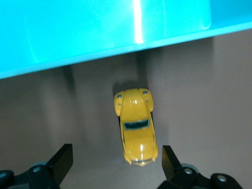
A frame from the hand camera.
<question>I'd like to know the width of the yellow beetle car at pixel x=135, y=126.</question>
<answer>1.5in.</answer>
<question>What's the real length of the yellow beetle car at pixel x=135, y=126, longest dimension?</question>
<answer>3.8in.</answer>
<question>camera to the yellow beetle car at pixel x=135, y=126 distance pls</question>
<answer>7.0in.</answer>
